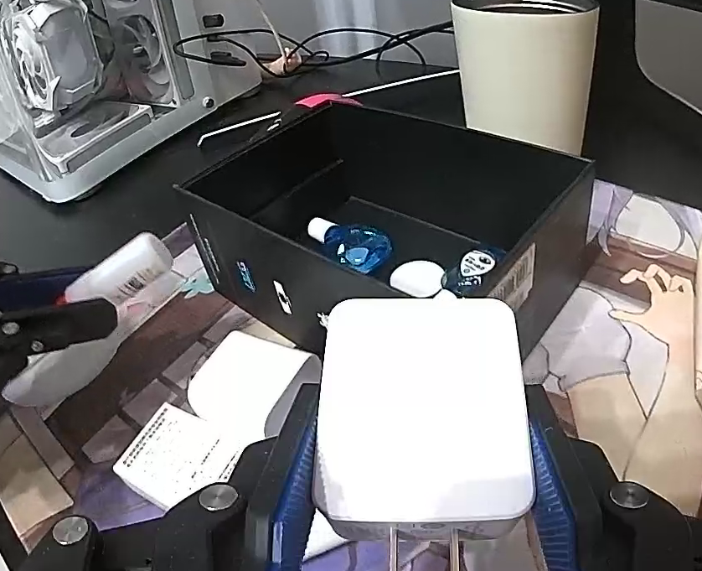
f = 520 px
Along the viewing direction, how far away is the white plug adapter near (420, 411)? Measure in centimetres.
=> ~10.4 centimetres.
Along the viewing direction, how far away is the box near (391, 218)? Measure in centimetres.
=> ~30.9 centimetres.
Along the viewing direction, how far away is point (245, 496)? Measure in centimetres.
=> ~8.3 centimetres.
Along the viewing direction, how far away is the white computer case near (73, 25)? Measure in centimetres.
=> ~41.6 centimetres.
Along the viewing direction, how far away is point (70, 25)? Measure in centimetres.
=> ~41.4 centimetres.
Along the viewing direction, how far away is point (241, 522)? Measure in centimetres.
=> ~7.8 centimetres.
